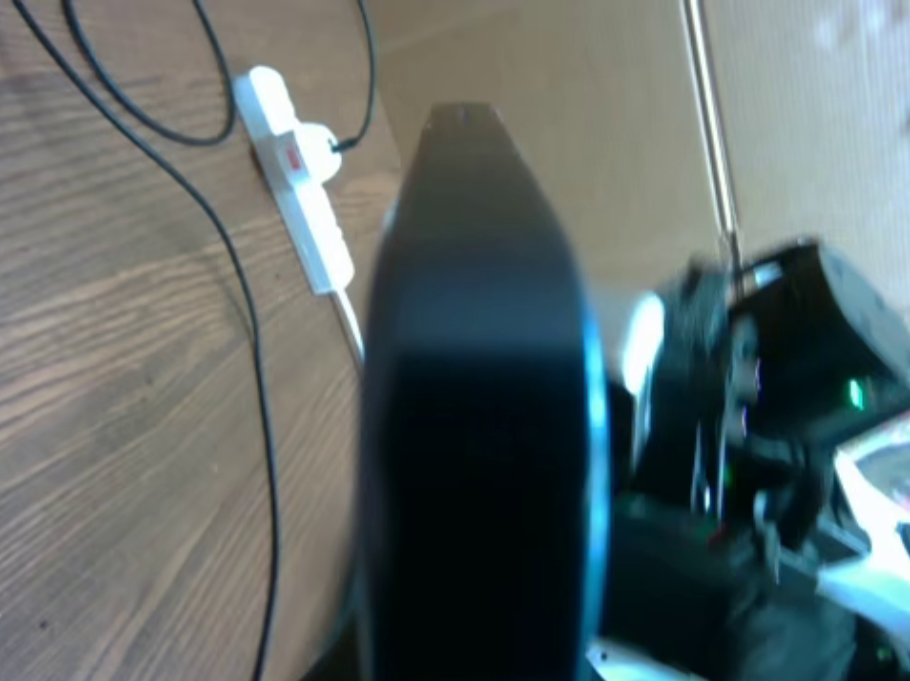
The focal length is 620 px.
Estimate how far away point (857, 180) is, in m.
0.85
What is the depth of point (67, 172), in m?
0.35
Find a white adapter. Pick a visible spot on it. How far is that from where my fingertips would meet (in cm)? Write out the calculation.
Where the fingertips would meet: pixel (456, 564), depth ≈ 9.5 cm
White adapter: pixel (298, 159), depth ≈ 52.7 cm
Ahead = object depth - fingertip depth = 52.7 - 9.5 = 43.2 cm
Right of the fingertips ≈ -13.9 cm
Down from the fingertips ≈ -19.2 cm
Distance = √(ahead² + right² + down²) = √(43.2² + (-13.9)² + (-19.2)²) = 49.3 cm
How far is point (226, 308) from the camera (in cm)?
46.4
